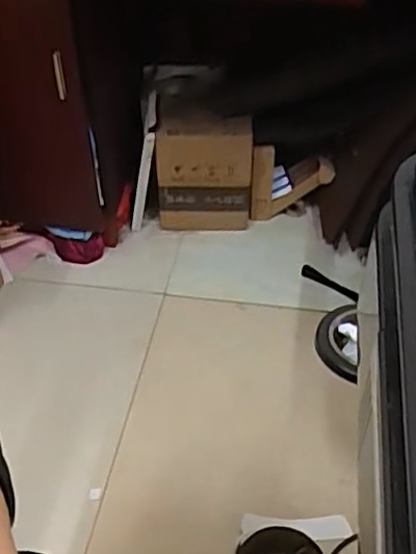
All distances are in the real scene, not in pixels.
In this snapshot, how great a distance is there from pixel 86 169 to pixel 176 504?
2.280ft

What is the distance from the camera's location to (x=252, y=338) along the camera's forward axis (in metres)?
1.318

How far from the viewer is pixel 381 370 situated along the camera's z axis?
31.6 centimetres

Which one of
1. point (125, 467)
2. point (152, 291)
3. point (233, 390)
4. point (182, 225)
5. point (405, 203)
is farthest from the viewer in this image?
point (182, 225)

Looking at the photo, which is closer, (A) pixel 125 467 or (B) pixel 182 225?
(A) pixel 125 467

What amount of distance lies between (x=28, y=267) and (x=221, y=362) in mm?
496

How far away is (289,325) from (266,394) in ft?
0.569

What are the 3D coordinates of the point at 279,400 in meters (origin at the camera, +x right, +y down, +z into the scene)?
(0.134, 0.235, 1.194)

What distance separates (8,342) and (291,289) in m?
0.621

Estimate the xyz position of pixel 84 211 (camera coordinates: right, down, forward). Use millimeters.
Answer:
(-263, -134, 1398)

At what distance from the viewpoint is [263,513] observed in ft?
3.314

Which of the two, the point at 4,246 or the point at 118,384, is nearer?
the point at 118,384

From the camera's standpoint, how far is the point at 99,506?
1.033 m

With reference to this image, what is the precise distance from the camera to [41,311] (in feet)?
4.624

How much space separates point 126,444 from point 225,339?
1.024ft

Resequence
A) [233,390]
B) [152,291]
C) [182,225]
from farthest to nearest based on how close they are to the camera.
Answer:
[182,225] → [152,291] → [233,390]

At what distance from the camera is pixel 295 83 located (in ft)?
4.408

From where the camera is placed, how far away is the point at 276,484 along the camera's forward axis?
1045 mm

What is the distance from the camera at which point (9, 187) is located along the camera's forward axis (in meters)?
1.404

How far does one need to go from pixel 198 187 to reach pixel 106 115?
0.266 metres

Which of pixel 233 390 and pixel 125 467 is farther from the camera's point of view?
pixel 233 390

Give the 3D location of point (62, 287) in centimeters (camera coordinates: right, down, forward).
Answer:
(-32.1, 2.7, 142.9)

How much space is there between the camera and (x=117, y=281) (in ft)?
4.672
